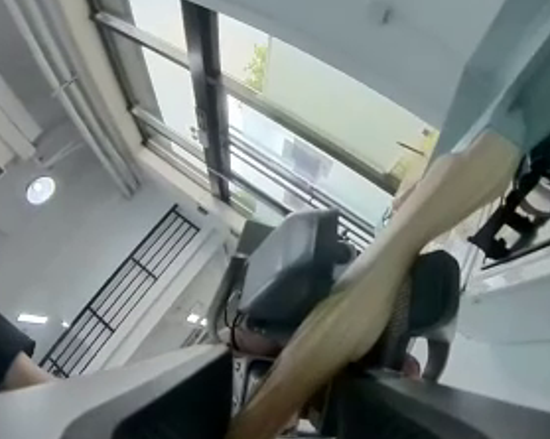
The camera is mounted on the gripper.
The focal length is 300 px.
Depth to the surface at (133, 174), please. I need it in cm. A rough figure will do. 604 centimetres
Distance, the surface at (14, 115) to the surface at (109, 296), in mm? 3671 millimetres
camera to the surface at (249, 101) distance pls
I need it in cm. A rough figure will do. 248 centimetres
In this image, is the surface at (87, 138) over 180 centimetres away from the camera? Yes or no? yes
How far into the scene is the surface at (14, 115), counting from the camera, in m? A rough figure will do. 3.34 metres
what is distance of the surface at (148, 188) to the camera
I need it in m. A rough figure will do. 6.31 metres
